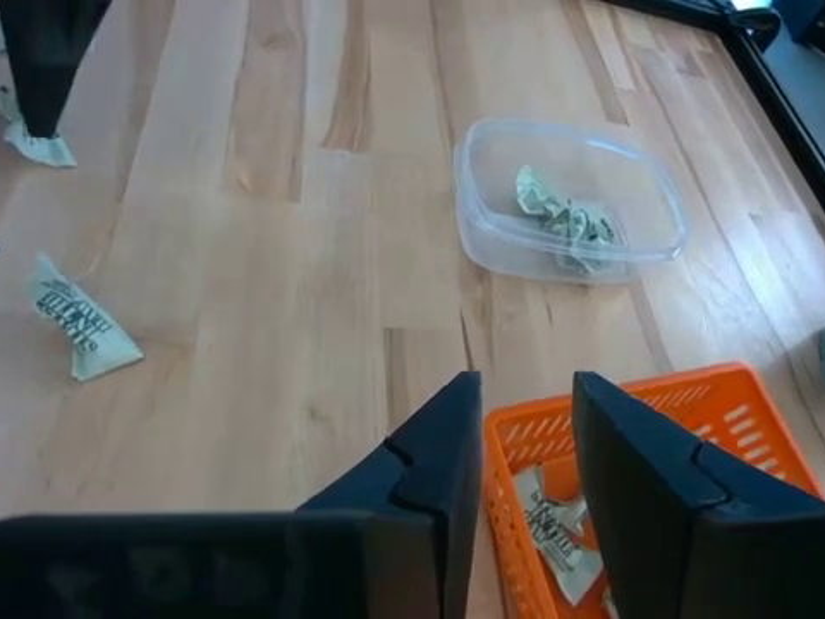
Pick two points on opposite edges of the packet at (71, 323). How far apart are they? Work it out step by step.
True size ≈ 4.9 cm
Edges: (32, 279), (112, 369)
Size in pixels = √((112 - 32)² + (369 - 279)²) = 120 px
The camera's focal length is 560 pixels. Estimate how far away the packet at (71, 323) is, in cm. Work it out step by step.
Distance = focal length · true size / size in pixels = 560 · 4.9 / 120 = 22.9 cm
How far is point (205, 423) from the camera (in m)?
0.24
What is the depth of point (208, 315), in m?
0.27
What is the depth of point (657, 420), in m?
0.09
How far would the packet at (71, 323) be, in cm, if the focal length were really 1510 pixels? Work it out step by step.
Distance = focal length · true size / size in pixels = 1510 · 4.9 / 120 = 61.7 cm
